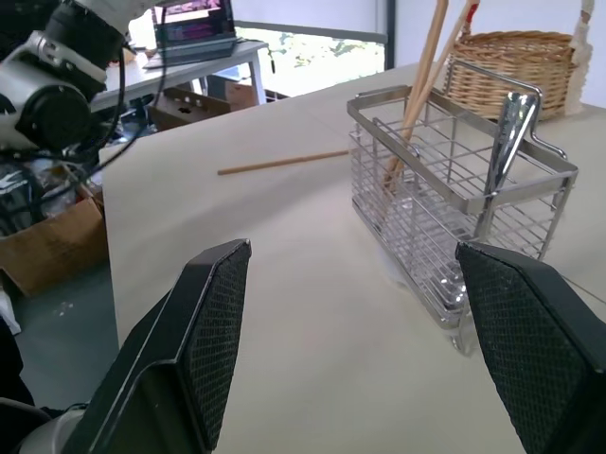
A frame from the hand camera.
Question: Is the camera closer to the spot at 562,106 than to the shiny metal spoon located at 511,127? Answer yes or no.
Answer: no

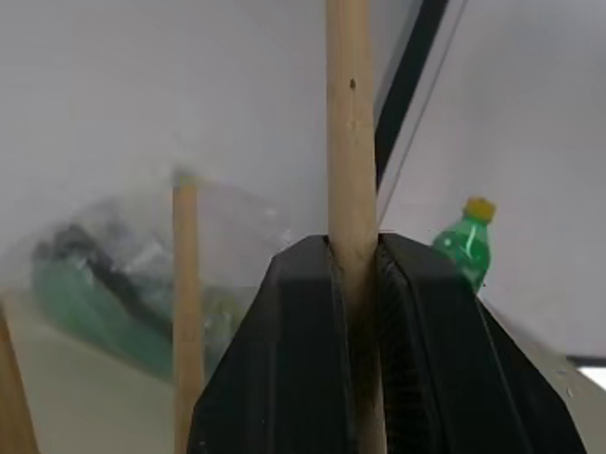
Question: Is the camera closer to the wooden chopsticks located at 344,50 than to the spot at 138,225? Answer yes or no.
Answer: yes

